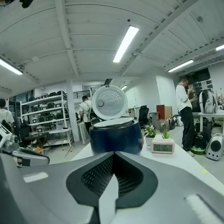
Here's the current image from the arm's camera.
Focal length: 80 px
closer: pixel (141,70) or the cooker at pixel (116,135) = cooker at pixel (116,135)
viewer distance to pixel (56,120) (feet) = 7.8
pixel (163,130) depth estimate (feet) = 7.9
estimated 3D distance, the cooker at pixel (116,135) to pixel (147,130) (feet) = 1.0
